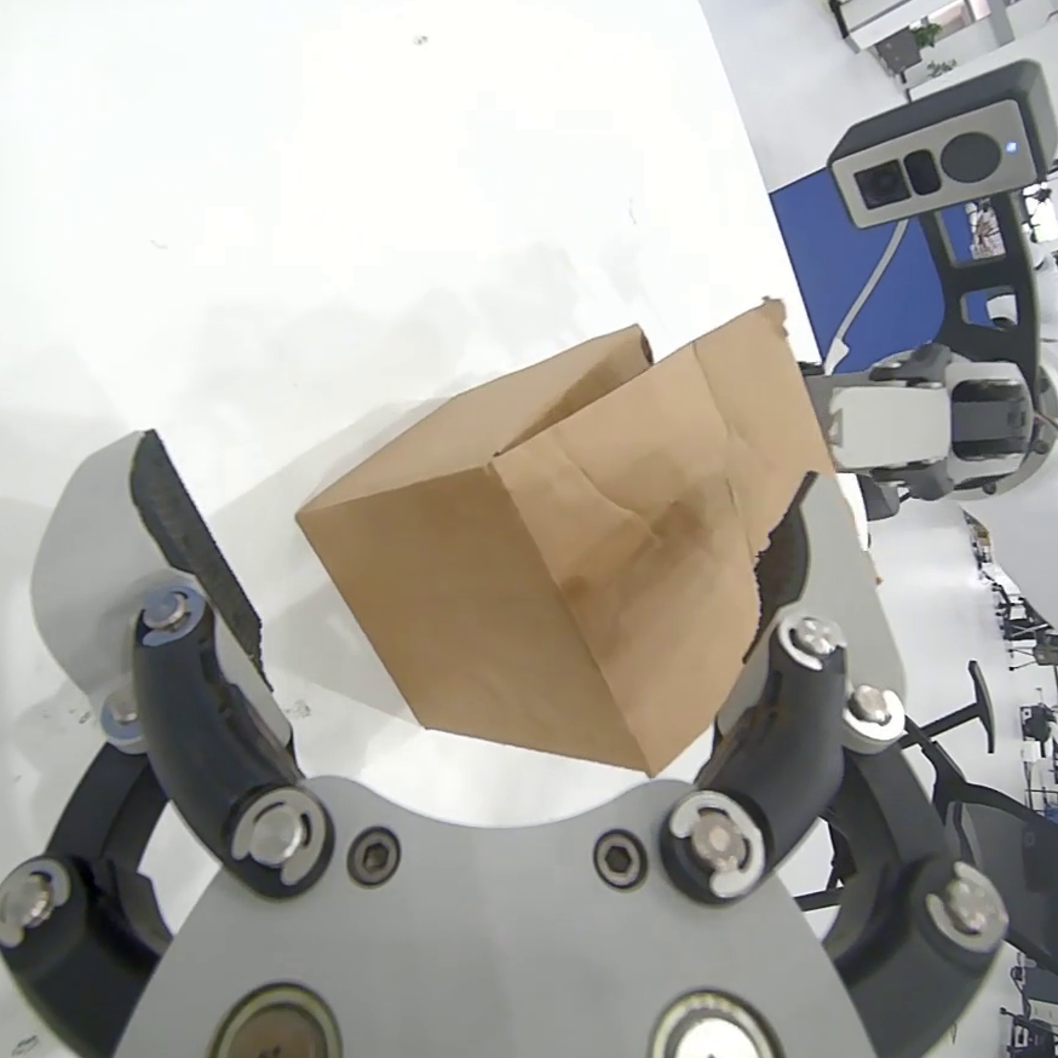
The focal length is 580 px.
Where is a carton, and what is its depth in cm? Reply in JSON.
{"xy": [528, 575], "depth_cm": 11.6}
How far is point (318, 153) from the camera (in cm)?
19.7
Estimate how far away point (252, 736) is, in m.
0.071
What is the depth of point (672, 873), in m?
0.053
